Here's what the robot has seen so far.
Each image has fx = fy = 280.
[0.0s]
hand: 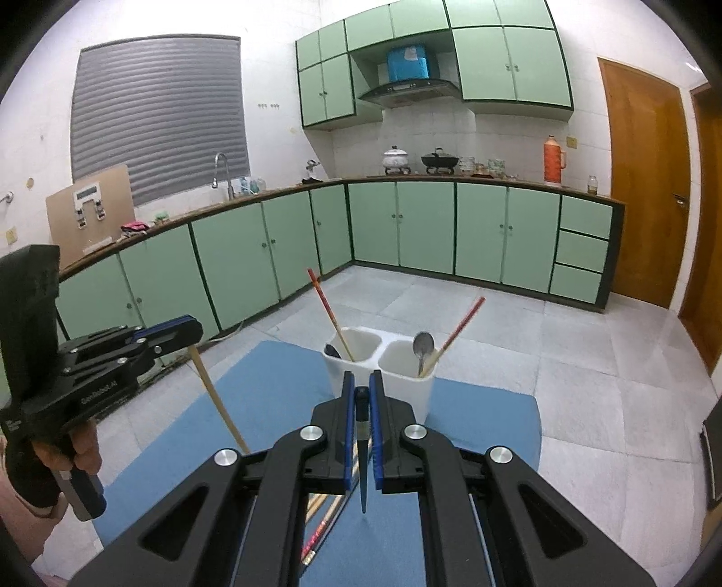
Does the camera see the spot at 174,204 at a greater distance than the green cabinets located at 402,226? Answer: no
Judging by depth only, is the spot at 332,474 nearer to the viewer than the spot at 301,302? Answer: yes
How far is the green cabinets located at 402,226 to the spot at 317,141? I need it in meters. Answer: about 1.37 m
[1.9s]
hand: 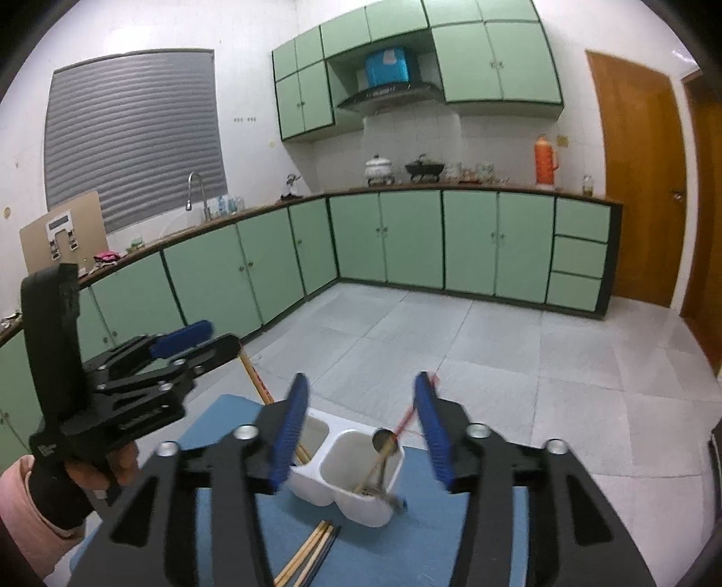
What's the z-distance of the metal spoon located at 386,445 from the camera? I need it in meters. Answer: about 0.24 m
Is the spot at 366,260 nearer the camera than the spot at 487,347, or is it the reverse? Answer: the spot at 487,347
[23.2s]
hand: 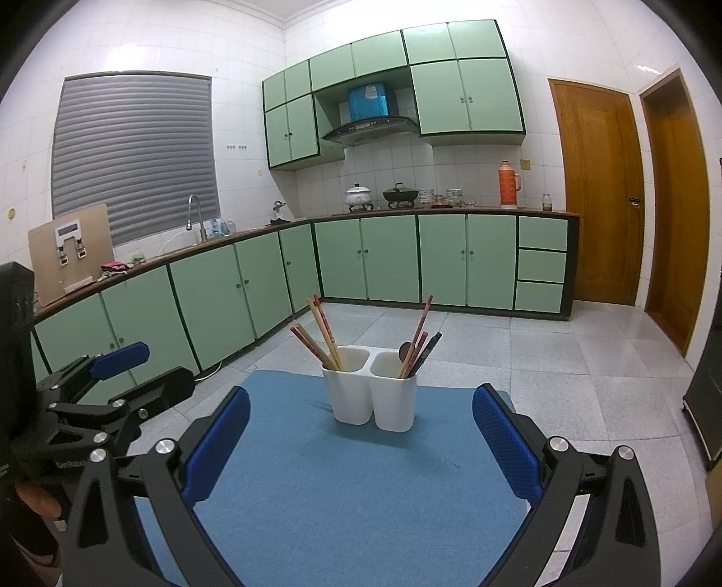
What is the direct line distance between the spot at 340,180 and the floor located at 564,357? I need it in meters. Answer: about 2.52 m
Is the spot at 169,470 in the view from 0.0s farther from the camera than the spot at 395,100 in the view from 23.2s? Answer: no
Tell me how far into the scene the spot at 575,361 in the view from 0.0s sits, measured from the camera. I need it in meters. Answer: about 1.09 m
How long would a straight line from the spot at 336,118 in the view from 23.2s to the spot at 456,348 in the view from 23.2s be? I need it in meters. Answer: about 2.40 m
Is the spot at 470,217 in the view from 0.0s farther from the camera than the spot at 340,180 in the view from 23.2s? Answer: no
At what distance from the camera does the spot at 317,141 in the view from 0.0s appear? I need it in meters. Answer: about 2.47 m
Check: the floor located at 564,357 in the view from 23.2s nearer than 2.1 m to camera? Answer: yes
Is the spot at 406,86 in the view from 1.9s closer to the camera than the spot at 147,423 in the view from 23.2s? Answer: no
